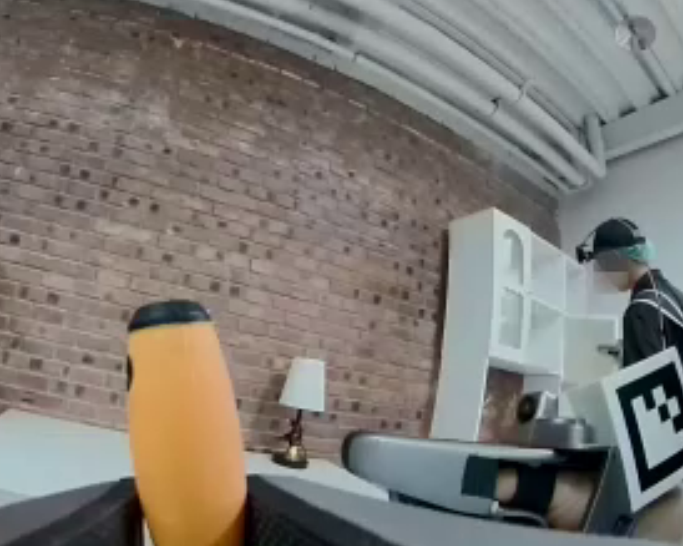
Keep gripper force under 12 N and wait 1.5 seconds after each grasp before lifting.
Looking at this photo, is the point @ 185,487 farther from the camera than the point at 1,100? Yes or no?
No
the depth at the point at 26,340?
~0.917 m
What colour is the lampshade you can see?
The lampshade is white.
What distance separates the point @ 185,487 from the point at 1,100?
~1.639 m
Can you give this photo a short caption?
Gripper view of a brick-walled room
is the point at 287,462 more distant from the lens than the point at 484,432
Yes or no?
No
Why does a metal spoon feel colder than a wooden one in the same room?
Metal conducts heat away from your skin faster than wood does.
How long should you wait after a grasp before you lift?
1.5 seconds
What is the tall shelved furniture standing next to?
The brick wall
